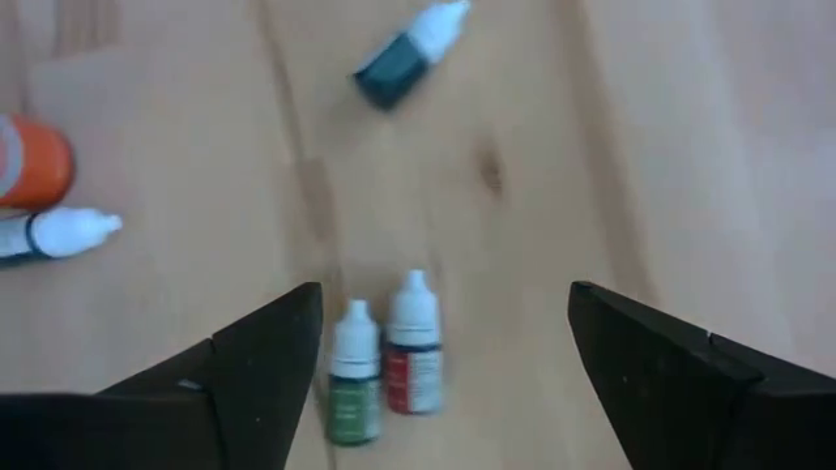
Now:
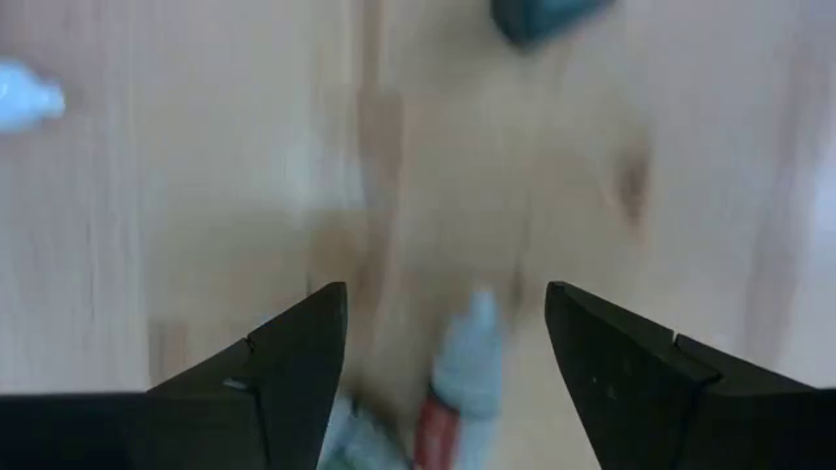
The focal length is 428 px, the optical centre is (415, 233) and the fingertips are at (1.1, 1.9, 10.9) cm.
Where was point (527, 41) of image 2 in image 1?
[389, 104]
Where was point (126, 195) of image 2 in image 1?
[165, 272]
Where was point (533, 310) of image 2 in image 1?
[451, 275]
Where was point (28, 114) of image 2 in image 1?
[100, 235]
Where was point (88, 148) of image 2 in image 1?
[138, 246]
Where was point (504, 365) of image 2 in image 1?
[441, 314]
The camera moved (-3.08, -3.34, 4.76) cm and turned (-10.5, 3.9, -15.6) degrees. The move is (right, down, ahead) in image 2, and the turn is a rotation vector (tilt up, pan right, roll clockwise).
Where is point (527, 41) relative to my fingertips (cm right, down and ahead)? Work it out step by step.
Match in image 1: (389, 104)
Lens distortion: small
Corrected for the turn = (389, 104) rotated by (10.5, -3.9, 15.6) degrees = (407, 6)
Disparity in x = 407 - 527 = -120 px
Pixels from centre = 407 - 415 = -8 px
Depth = (focal length * move right - pixels from centre * move ahead) / disparity = (428 * (-3.08) - (-8) * 4.76) / (-120) = (-1318.24 - (-38.08)) / (-120) = -1280.16 / (-120) = 10.7 cm
Right of the camera = (x - centre x) * depth / focal length = (527 - 415) * 10.7 / 428 = 2.8 cm
Down from the camera = (y - centre y) * depth / focal length = (41 - 233) * 10.7 / 428 = -4.8 cm
Offset = (right, down, depth) - fingertips = (2.8, -4.8, 10.7) - (1.1, 1.9, 10.9) = (1.7, -6.7, -0.2) cm
Between the fingers? no
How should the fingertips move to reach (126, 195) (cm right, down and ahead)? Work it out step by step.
Match in image 1: (165, 272)
Lens distortion: small
Corrected for the turn = (165, 272) rotated by (10.5, -3.9, 15.6) degrees = (130, 117)
Disparity in y = 117 - 195 = -78 px
Pixels from centre = 117 - 233 = -116 px
Depth = (focal length * move down - pixels from centre * move ahead) / disparity = (428 * (-3.34) - (-116) * 4.76) / (-78) = (-1429.52 - (-552.16)) / (-78) = -877.36 / (-78) = 11.2 cm
Right of the camera: about -7.7 cm
Down from the camera: about -1.0 cm
Offset = (right, down, depth) - fingertips = (-7.7, -1.0, 11.2) - (1.1, 1.9, 10.9) = (-8.8, -2.9, 0.3) cm
Between the fingers? no
